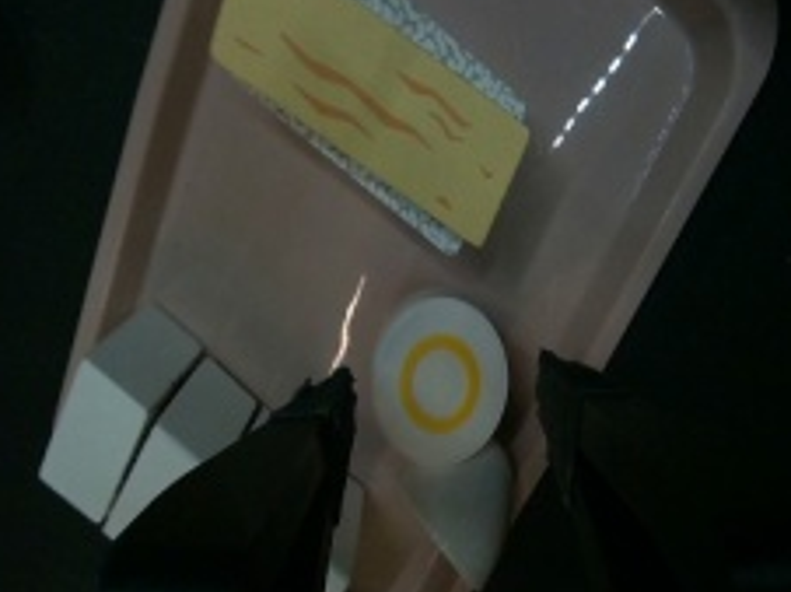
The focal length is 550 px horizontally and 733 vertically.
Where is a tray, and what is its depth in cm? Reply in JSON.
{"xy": [631, 26], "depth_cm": 15.9}
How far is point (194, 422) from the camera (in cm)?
16.6
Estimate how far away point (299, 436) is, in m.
0.107
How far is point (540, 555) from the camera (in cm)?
20.4
